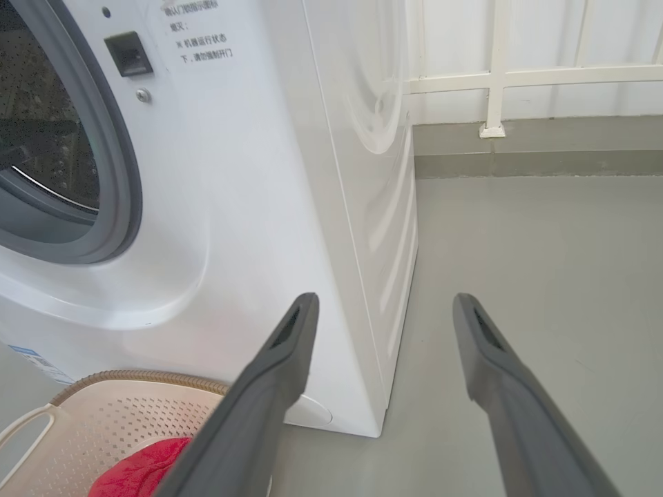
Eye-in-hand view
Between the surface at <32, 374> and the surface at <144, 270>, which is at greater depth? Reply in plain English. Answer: The surface at <32, 374> is further away.
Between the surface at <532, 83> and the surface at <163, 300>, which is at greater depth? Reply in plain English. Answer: The surface at <532, 83> is further away.
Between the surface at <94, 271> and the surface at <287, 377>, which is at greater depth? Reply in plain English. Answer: The surface at <94, 271> is further away.
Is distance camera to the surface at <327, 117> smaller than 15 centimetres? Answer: no
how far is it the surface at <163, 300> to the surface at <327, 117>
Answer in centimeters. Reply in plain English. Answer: Approximately 26.6 centimetres.
